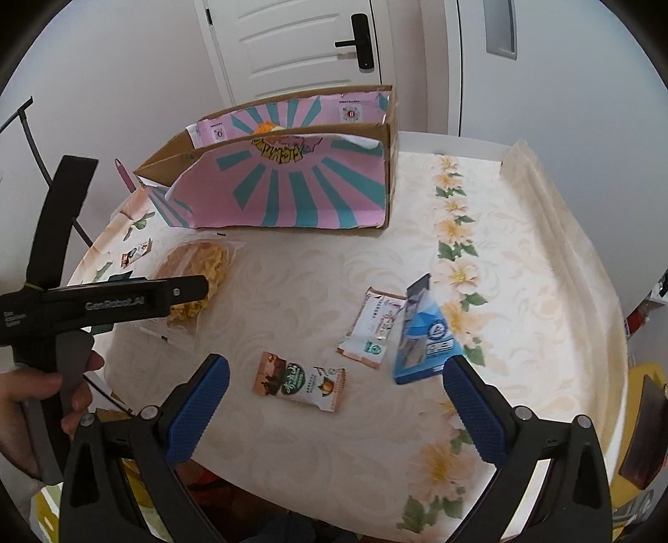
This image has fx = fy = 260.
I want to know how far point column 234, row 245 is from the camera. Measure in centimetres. 24.3
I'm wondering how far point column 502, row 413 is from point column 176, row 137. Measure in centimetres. 44.6
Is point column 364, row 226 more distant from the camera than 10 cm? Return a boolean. True
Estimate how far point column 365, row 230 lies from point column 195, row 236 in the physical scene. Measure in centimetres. 20.0
